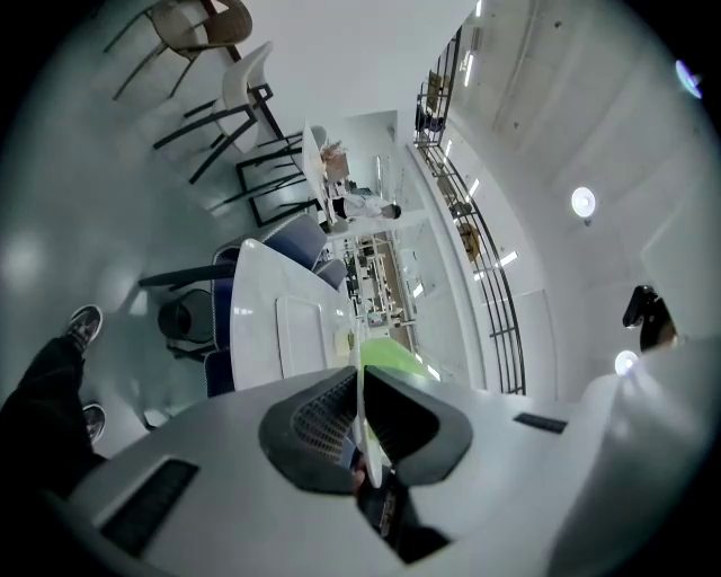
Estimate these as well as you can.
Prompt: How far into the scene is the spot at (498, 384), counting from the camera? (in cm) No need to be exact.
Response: 257 centimetres

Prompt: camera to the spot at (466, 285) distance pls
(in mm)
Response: 2873 millimetres

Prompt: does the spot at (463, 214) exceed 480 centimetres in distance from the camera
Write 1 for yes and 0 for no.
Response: 0

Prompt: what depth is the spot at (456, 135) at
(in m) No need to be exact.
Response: 4.63 metres

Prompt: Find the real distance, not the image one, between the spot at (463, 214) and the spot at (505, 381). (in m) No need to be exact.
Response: 3.85 metres

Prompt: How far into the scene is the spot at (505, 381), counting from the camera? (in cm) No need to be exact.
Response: 256 centimetres

